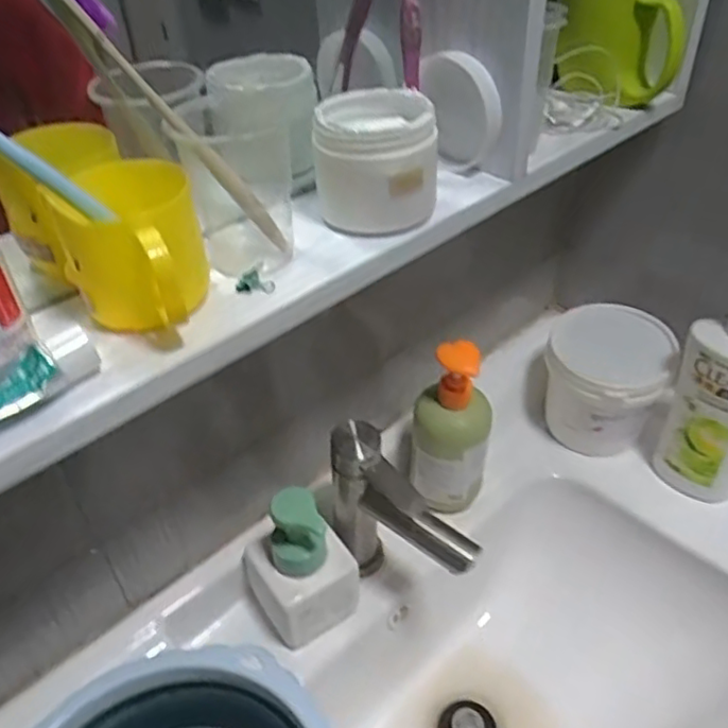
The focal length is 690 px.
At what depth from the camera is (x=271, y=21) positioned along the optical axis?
1012mm

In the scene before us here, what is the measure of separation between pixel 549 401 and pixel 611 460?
0.095 meters

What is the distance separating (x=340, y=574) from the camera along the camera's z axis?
587mm

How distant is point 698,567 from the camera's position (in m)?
0.676

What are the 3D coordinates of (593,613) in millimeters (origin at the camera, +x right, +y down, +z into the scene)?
(233, 253, 697)

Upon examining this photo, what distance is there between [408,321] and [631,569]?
387 millimetres

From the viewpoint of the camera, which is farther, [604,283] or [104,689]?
[604,283]

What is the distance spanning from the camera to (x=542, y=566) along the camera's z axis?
0.717 m

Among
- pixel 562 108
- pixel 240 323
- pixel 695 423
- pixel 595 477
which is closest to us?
pixel 240 323

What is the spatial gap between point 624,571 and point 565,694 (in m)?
0.135

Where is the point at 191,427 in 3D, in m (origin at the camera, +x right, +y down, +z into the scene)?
(-0.161, 0.059, 0.642)

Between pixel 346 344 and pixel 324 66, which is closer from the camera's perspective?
pixel 324 66

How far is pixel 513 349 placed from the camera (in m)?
0.829

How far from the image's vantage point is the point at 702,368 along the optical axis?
0.626 m

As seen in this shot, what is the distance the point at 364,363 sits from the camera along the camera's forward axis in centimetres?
73.1

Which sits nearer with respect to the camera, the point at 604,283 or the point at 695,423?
the point at 695,423

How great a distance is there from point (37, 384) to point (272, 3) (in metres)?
0.847

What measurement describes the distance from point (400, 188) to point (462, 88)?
0.342ft

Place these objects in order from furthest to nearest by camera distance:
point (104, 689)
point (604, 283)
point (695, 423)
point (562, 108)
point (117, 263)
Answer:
point (604, 283)
point (695, 423)
point (562, 108)
point (104, 689)
point (117, 263)

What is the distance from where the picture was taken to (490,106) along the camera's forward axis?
0.463 m

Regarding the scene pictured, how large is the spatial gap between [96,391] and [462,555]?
1.056 ft

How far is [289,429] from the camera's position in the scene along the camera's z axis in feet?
2.263

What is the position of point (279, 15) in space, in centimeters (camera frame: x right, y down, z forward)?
(-12.2, -50.2, 99.1)
